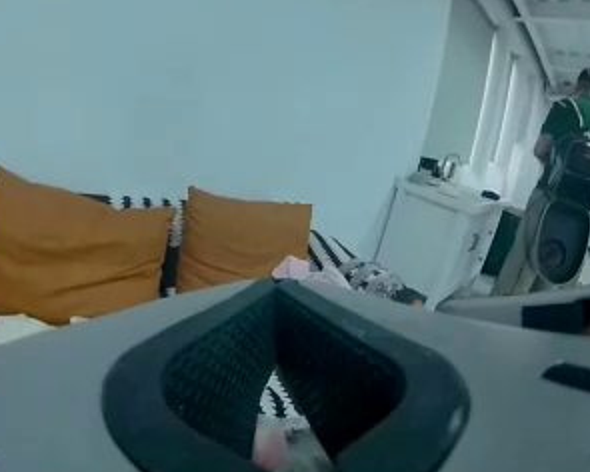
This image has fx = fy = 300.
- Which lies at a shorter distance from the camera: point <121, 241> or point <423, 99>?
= point <121, 241>
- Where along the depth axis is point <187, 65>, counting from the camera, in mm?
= 819
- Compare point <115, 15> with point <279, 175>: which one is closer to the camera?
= point <115, 15>
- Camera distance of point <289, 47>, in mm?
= 1006
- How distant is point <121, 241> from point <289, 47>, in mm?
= 911
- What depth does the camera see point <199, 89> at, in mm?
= 882
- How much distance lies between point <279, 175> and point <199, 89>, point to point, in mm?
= 502
